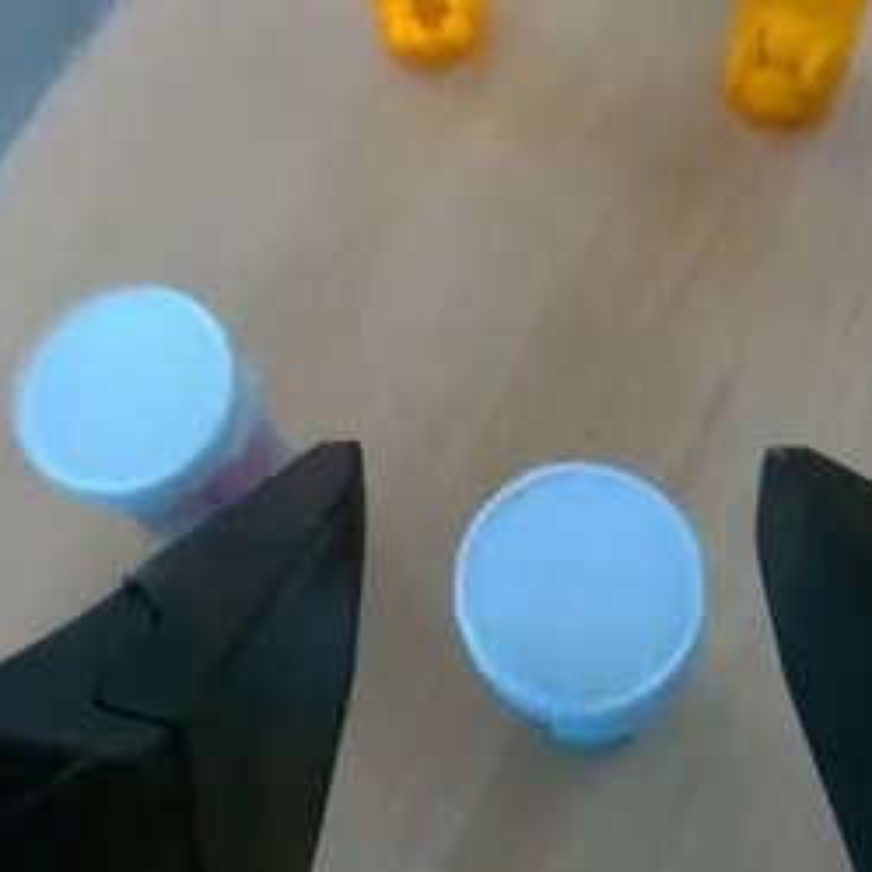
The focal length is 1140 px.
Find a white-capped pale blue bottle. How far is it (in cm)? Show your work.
Pixel: (576, 607)
Opposite edges: (502, 697), (658, 490)
Size in pixels = sqrt((658 - 502)^2 + (697 - 490)^2) = 259 px
Actual size ≈ 2.7 cm
Distance = focal length * actual size / size in pixels = 1140 * 2.7 / 259 = 11.9 cm
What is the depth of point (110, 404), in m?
0.13
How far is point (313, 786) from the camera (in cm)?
8.4
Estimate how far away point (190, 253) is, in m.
0.21
